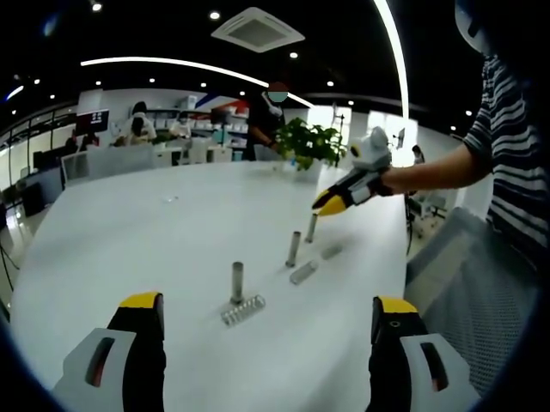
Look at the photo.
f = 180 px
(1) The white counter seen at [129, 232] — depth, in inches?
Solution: 11 inches
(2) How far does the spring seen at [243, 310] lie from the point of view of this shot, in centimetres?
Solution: 18 centimetres
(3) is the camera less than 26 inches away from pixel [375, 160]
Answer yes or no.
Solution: Yes
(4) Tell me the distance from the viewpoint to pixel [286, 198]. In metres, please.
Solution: 0.60 metres
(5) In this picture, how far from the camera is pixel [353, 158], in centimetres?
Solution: 32 centimetres
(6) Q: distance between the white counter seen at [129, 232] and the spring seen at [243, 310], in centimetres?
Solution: 29 centimetres
